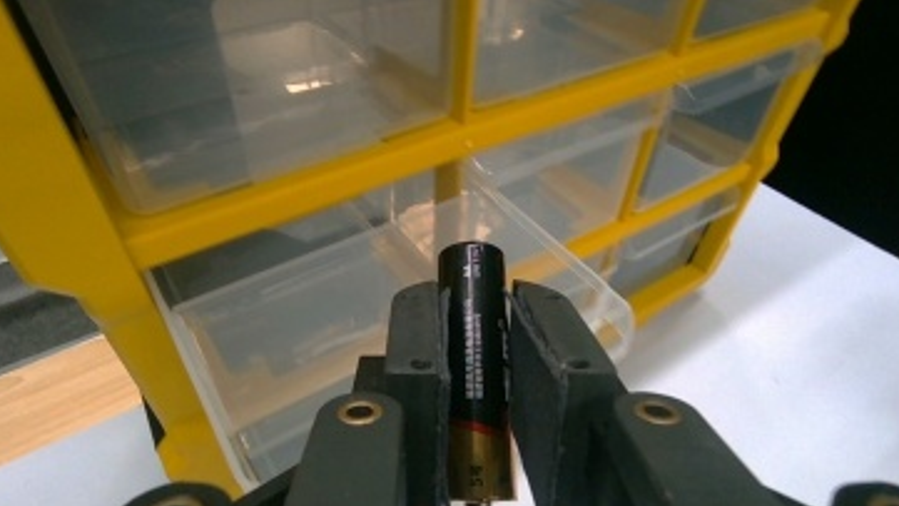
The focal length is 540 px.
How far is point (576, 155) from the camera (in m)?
0.250
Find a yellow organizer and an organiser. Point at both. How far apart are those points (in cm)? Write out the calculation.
Yellow organizer: pixel (153, 130), depth ≈ 14.4 cm
Organiser: pixel (225, 90), depth ≈ 14.9 cm
Offset in the image plane ≈ 2.2 cm
Depth offset = 14.9 - 14.4 = 0.5 cm
Distance = √(offset in the image plane² + depth offset²) = √(2.2² + 0.5²) = 2.3 cm
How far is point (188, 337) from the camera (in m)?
0.159
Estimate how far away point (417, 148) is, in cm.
19.0
